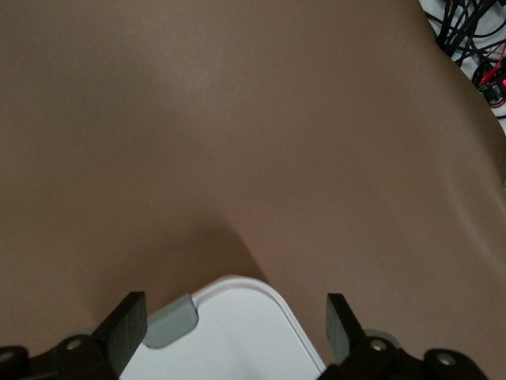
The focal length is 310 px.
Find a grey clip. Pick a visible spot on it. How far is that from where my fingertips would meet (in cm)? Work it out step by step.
Where the fingertips would meet: at (236, 309), depth ≈ 16.4 cm
Grey clip: at (176, 320), depth ≈ 32.3 cm
Ahead = object depth - fingertip depth = 32.3 - 16.4 = 15.9 cm
Right of the fingertips ≈ -7.3 cm
Down from the fingertips ≈ 7.2 cm
Total distance = √(ahead² + right² + down²) = √(15.9² + (-7.3)² + 7.2²) = 18.9 cm
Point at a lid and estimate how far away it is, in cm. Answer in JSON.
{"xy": [247, 336], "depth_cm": 33.3}
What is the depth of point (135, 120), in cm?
47.5
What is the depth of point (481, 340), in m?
0.500
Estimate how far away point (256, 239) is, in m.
0.483
